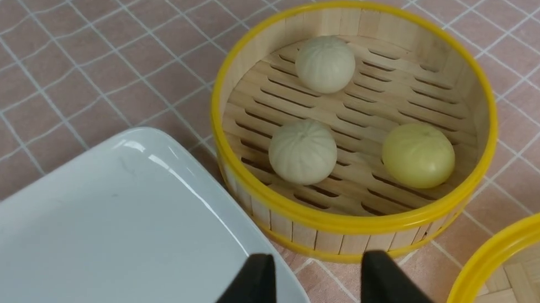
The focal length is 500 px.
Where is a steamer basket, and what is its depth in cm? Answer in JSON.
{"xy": [342, 216], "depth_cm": 34.2}
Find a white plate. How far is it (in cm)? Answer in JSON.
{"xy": [94, 265], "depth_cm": 38.2}
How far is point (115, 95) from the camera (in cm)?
48.0
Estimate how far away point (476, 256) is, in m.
0.372
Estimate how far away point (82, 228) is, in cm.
39.8
